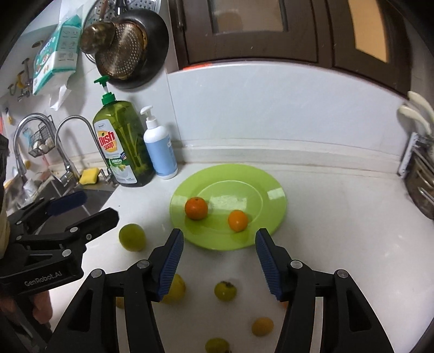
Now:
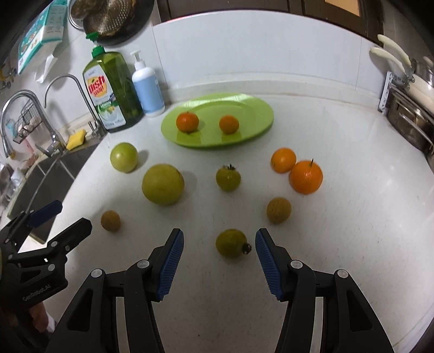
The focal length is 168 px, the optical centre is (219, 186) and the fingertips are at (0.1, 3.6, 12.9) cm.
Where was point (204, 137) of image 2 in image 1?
[212, 233]
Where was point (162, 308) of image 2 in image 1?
out of view
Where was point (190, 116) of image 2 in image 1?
[199, 204]
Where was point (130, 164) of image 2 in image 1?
[137, 247]
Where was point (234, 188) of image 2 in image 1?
[230, 300]
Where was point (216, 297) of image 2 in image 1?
out of view
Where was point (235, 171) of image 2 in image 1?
[232, 288]
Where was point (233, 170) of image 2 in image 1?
[230, 287]
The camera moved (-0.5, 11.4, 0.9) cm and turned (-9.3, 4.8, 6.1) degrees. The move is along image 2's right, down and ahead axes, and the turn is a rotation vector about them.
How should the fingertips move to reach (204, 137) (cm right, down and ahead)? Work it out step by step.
Match in image 1: (212, 233)
Lens distortion: small
Corrected for the turn = (212, 233) rotated by (9.3, -4.8, -6.1) degrees = (202, 206)
Disparity in y = 206 - 137 = 69 px
Pixels from centre = 206 - 186 = 20 px
Depth = (focal length * move down - pixels from centre * move ahead) / disparity = (168 * 11.4 - 20 * 0.9) / 69 = (1915.2 - 18) / 69 = 1897.2 / 69 = 27.5 cm
Right of the camera ~ -2.5 cm
Down from the camera ~ -8.3 cm
From the fingertips = (right, down, depth) - fingertips = (-2.5, -8.3, 27.5) - (0.1, 3.6, 12.9) = (-2.6, -11.9, 14.6) cm
Between the fingers? no
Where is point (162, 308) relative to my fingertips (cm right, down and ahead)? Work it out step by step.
Match in image 1: out of view, so can't triangulate
Depth ~ 12.5 cm
Right of the camera ~ -5.6 cm
Down from the camera ~ 11.9 cm
From the fingertips = (right, down, depth) - fingertips = (-5.6, 11.9, 12.5) - (0.1, 3.6, 12.9) = (-5.7, 8.3, -0.4) cm
Between the fingers? no
